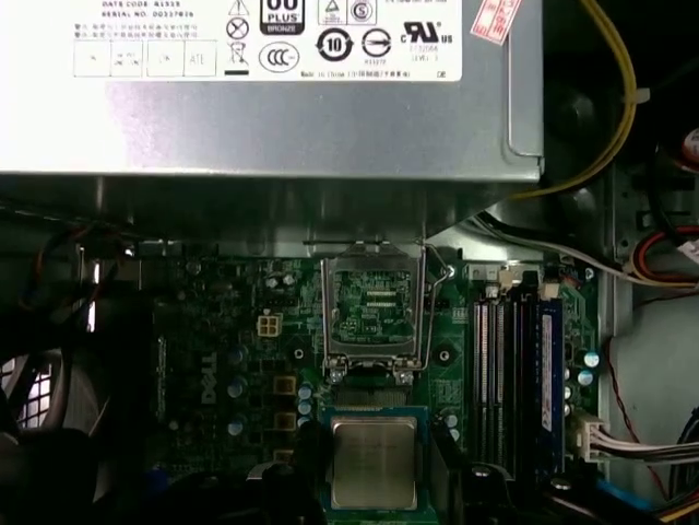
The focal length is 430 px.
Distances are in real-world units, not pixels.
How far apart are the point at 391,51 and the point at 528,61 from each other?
0.027 metres

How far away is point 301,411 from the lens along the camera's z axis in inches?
8.40

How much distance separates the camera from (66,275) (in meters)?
0.172

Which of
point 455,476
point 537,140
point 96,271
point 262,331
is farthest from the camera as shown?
point 262,331

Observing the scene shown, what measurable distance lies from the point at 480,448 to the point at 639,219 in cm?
14.8

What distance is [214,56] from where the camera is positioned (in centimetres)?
8.4

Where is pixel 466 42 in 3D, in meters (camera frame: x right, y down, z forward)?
(0.023, -0.044, 0.084)

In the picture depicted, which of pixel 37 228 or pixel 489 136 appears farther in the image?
pixel 37 228

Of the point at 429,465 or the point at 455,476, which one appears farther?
the point at 429,465

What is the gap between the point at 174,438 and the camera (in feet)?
0.726

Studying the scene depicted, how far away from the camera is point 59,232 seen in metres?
0.151

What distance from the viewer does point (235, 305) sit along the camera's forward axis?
8.80 inches

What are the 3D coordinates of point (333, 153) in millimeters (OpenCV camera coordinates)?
(-3, -22, 84)

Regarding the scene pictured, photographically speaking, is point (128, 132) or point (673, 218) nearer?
point (128, 132)

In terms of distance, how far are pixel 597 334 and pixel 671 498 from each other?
7.7cm

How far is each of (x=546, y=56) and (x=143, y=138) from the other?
0.227m

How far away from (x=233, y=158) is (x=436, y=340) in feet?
0.543

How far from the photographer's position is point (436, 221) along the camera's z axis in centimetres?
14.4

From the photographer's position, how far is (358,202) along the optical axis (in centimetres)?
11.1

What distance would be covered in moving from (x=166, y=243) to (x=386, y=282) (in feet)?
0.393

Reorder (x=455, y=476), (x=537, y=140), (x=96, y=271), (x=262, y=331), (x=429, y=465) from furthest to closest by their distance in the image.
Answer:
(x=262, y=331)
(x=96, y=271)
(x=429, y=465)
(x=455, y=476)
(x=537, y=140)

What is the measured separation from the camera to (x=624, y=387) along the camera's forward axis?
233 millimetres

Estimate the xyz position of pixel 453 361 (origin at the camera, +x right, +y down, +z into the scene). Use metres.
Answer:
(0.054, 0.048, 0.223)
